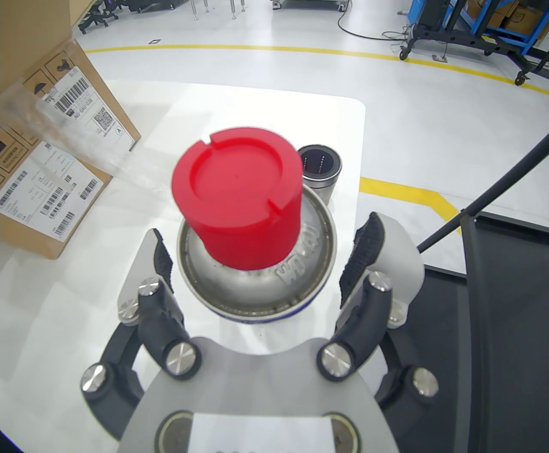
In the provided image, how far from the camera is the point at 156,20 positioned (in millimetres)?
2843

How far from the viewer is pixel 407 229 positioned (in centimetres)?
94.7

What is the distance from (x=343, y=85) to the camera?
5.137 ft

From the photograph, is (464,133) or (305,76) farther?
(305,76)

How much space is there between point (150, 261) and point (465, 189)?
4.824ft

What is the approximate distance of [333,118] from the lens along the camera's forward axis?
0.344 meters

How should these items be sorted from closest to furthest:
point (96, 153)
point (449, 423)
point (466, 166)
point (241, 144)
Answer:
point (241, 144) → point (96, 153) → point (449, 423) → point (466, 166)

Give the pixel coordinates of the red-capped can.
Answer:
[235, 197]

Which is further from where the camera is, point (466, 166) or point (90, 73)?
point (466, 166)

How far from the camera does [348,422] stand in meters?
0.048

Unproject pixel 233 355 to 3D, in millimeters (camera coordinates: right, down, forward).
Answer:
(-10, 39, 60)

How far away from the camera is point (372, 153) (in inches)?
46.87

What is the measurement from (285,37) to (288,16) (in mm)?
675

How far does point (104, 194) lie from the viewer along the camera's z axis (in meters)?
0.307

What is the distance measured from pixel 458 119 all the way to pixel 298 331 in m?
1.861

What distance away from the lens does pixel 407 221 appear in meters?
0.967

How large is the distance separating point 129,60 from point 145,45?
38.4 centimetres

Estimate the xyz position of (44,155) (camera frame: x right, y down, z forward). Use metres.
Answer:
(-0.258, -0.077, 0.222)
